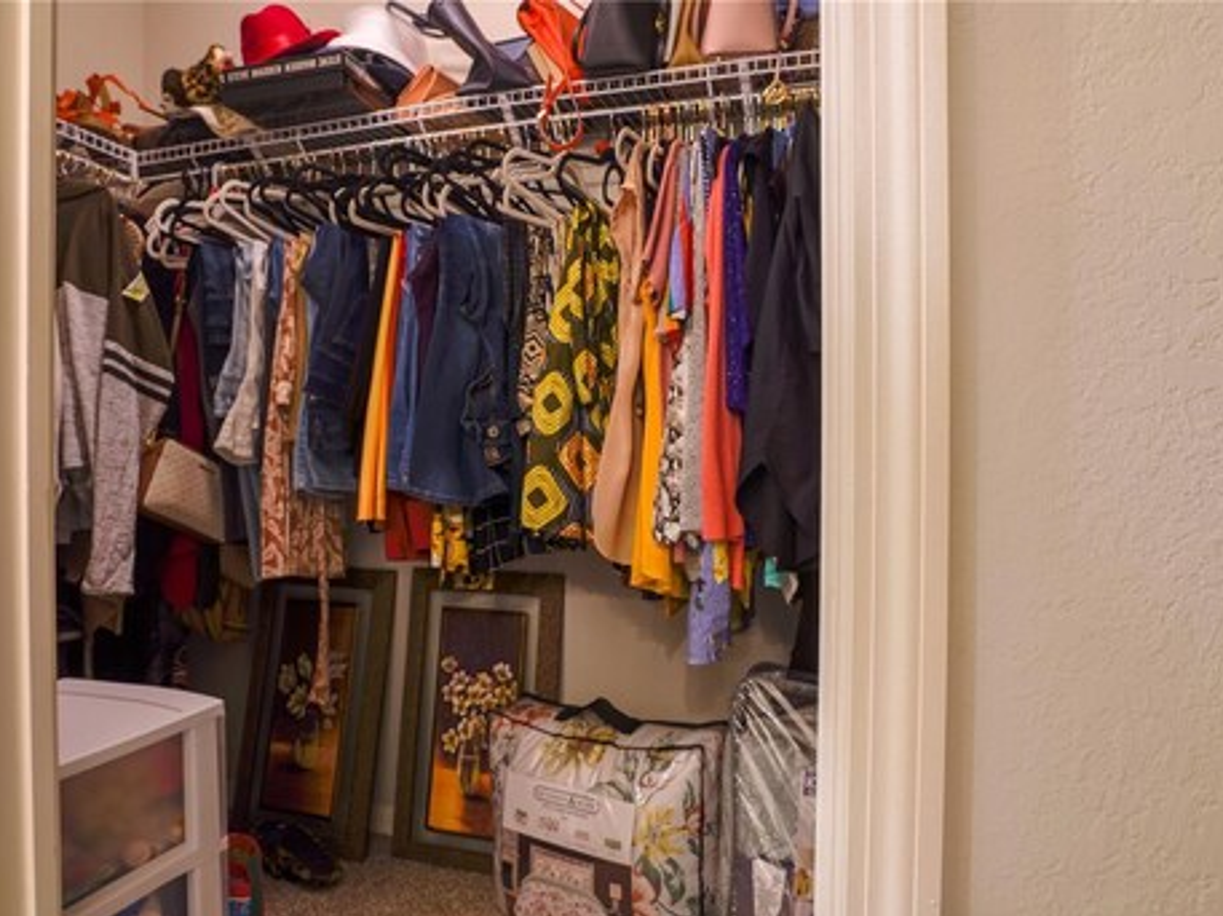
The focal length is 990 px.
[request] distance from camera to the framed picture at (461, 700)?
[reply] approx. 2.37 meters
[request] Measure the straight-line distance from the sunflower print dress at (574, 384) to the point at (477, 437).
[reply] approx. 0.24 meters
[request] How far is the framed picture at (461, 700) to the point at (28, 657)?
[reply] approx. 1.42 meters
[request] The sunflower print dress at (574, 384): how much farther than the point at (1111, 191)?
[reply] approx. 1.18 meters
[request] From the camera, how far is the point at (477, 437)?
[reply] approx. 2.02 meters
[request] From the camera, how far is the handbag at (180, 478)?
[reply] approx. 2.17 meters
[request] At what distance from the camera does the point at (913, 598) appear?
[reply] approx. 0.78 meters
